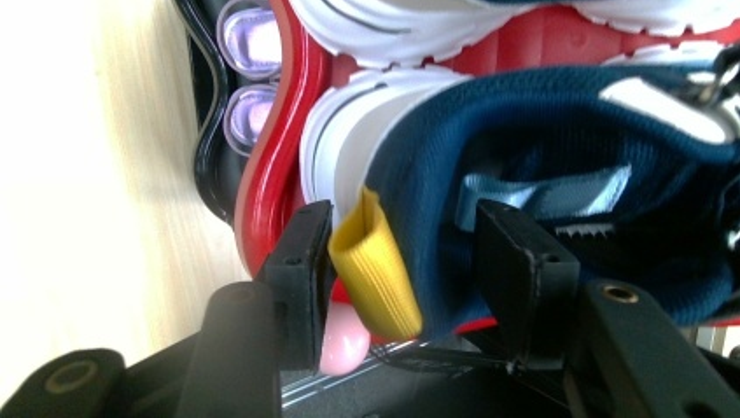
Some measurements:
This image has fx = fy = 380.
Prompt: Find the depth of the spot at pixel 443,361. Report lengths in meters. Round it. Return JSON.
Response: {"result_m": 1.65}

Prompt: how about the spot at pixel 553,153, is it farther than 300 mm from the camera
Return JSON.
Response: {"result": false}

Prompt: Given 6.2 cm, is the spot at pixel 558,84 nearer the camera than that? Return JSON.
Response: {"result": false}

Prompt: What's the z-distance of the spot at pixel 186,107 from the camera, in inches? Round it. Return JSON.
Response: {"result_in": 16}

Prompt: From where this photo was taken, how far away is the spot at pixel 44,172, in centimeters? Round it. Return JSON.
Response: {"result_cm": 37}

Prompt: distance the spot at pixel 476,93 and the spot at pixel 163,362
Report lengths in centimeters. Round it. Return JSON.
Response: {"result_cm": 11}

